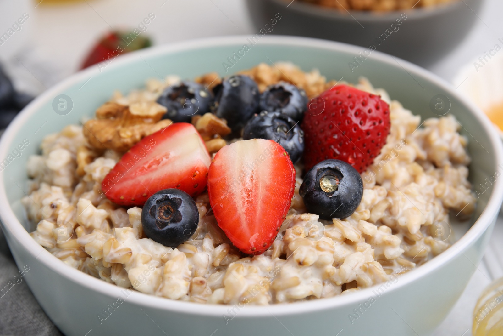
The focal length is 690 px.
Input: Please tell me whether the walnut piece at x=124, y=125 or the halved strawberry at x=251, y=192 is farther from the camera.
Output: The walnut piece.
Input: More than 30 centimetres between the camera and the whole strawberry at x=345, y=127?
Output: Nope.
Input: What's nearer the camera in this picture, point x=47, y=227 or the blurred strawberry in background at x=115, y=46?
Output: Point x=47, y=227.
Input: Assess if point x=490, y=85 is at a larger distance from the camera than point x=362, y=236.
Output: Yep.
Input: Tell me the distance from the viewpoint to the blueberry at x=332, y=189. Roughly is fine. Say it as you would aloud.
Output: Eighteen centimetres.
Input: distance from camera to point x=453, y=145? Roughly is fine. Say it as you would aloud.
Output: Twenty-one centimetres.
